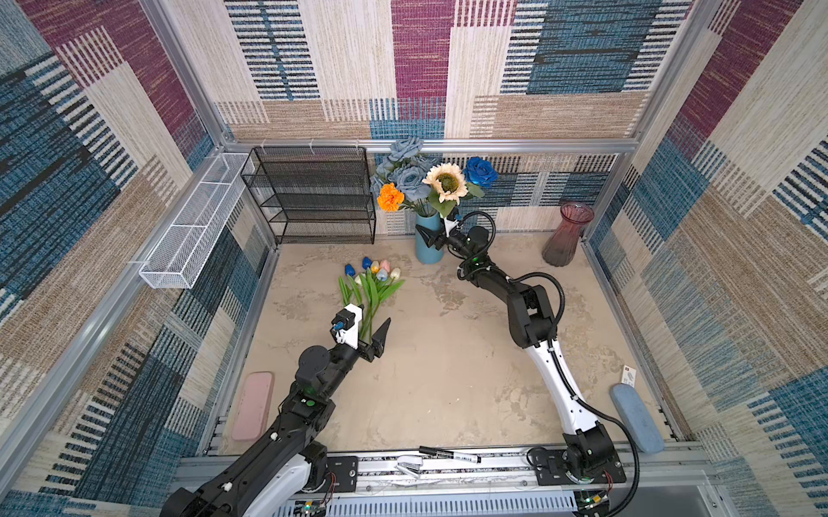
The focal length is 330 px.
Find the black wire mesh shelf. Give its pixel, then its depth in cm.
(315, 194), 113.0 cm
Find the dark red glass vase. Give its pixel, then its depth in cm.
(560, 249), 106.1 cm
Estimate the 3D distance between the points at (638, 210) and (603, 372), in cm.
49.9
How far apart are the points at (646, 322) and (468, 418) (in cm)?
61.0
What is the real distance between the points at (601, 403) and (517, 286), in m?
0.404
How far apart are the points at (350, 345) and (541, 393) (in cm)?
53.1
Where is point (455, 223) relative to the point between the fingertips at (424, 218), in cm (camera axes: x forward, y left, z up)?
-9.6, -9.0, -3.1
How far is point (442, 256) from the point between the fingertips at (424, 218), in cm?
18.4
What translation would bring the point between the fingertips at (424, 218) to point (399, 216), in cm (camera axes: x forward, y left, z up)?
17.2, 8.8, 3.3
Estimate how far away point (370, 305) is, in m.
1.020
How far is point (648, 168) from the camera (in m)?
0.948
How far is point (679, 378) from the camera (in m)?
0.855
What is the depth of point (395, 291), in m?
1.075
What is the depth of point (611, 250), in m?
1.145
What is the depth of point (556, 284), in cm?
68.1
